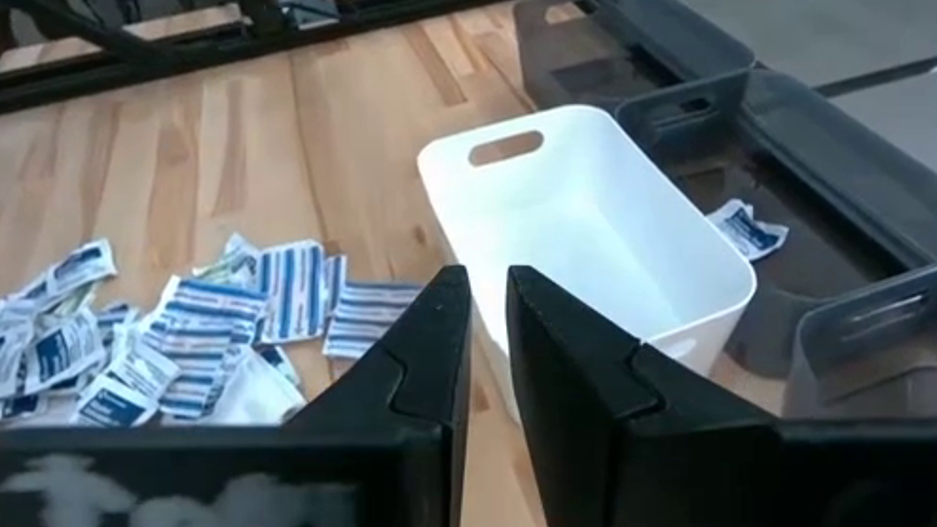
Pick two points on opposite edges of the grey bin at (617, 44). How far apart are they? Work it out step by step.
Actual size ≈ 17.3 cm
Opposite edges: (522, 67), (708, 20)
Size in the image = √((708 − 522)² + (67 − 20)²) = 192 px
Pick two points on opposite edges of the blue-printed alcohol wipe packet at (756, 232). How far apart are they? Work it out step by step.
Actual size ≈ 4.8 cm
Opposite edges: (727, 204), (774, 250)
Size in the image = √((774 − 727)² + (250 − 204)²) = 66 px
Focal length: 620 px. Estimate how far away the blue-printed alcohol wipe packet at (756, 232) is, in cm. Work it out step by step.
Depth = focal length × actual size / size in the image = 620 × 4.8 / 66 = 45.1 cm
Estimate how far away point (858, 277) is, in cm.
40.4
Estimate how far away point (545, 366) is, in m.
0.08
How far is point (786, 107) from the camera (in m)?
0.45
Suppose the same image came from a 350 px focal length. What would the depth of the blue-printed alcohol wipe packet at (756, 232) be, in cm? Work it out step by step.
Depth = focal length × actual size / size in the image = 350 × 4.8 / 66 = 25.5 cm
